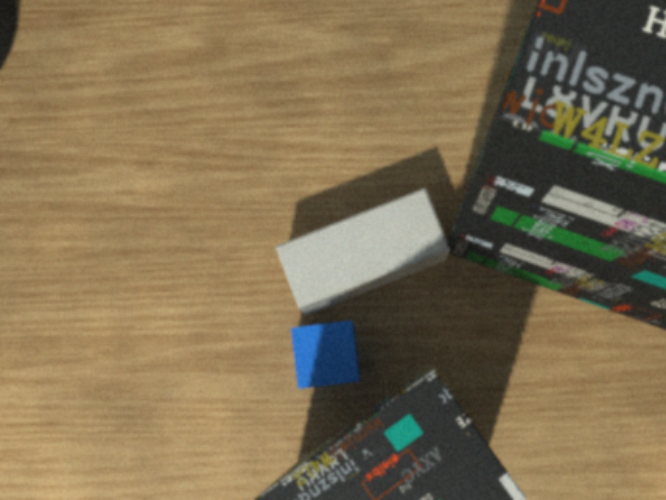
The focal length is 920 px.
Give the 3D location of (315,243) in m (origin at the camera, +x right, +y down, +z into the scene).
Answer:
(-0.010, -0.003, 0.508)

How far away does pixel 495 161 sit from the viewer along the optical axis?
318 millimetres

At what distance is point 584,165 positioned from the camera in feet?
0.939

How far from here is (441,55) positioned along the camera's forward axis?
0.574 m

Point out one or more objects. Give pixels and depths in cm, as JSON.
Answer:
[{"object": "block", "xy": [363, 251], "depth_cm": 50.6}, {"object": "box", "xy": [388, 499], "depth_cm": 36.9}]

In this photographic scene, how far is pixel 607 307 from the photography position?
0.536 metres

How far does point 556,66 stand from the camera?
0.894 feet

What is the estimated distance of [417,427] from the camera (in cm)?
37.2

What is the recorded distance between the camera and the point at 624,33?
273 mm

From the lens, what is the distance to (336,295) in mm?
513
